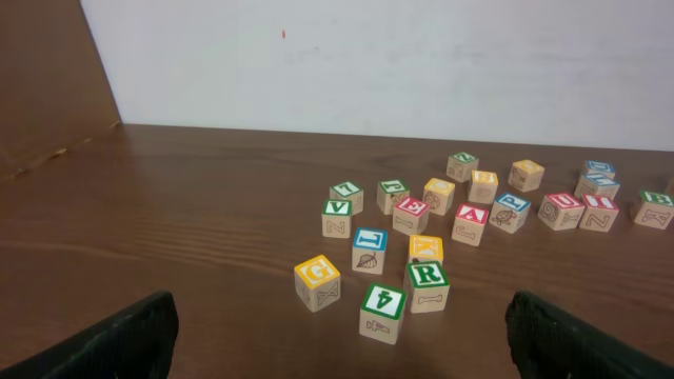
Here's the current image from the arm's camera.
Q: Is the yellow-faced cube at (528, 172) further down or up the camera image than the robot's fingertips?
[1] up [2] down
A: 1
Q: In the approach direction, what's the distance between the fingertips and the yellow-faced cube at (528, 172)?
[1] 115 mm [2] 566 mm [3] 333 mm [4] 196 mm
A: 3
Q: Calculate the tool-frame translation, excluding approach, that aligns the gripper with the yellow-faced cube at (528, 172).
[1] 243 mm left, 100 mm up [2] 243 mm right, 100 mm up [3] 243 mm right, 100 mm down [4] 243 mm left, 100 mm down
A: 3
